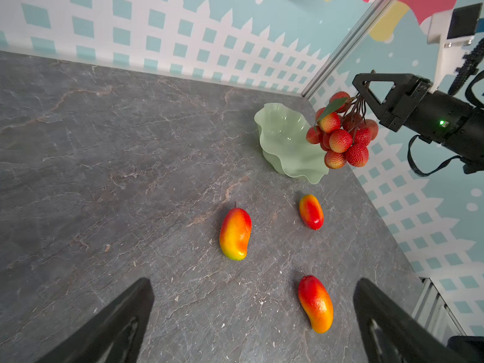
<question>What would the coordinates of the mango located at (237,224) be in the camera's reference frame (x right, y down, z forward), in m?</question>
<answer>[-0.023, 0.074, 0.329]</answer>
